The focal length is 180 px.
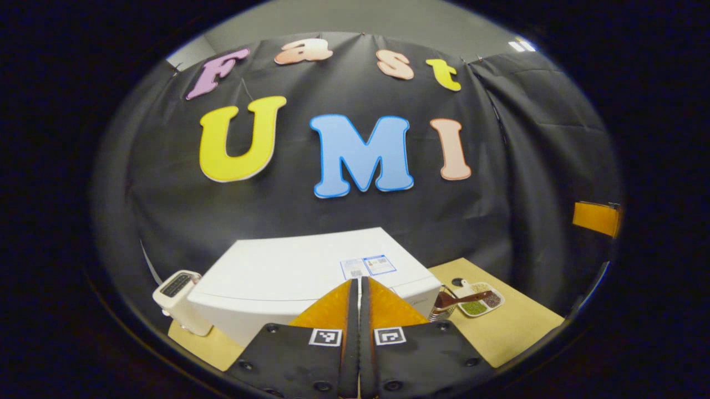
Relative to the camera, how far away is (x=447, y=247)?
2.232 ft

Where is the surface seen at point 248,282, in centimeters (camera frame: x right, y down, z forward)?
(-17.6, 14.7, 22.3)

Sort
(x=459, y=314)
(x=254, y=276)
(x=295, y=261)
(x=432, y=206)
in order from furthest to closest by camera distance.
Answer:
(x=432, y=206) → (x=459, y=314) → (x=295, y=261) → (x=254, y=276)

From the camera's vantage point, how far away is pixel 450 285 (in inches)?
19.42

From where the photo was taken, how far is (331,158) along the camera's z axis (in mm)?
542

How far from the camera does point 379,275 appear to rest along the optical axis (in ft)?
0.83

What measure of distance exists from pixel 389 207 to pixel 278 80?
2.248 feet

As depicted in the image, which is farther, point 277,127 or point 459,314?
point 277,127

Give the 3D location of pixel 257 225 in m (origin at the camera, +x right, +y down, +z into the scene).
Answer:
(-0.318, 0.081, 0.508)

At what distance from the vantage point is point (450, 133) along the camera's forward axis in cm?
61.7

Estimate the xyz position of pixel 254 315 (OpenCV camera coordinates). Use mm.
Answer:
(-133, 167, 159)

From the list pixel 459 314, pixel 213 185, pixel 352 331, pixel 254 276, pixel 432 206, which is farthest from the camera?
pixel 432 206

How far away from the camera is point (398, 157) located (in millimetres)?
591

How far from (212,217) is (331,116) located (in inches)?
21.93

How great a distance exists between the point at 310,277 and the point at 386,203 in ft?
1.38

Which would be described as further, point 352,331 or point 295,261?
point 295,261

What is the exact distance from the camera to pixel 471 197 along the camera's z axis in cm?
66.8

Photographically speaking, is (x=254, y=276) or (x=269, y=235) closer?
(x=254, y=276)

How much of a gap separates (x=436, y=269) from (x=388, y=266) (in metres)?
0.48

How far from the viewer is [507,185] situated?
0.66 meters

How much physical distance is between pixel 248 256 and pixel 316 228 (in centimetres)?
27.7

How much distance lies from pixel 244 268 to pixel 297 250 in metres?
0.12

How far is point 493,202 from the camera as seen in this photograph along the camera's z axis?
66.7 cm
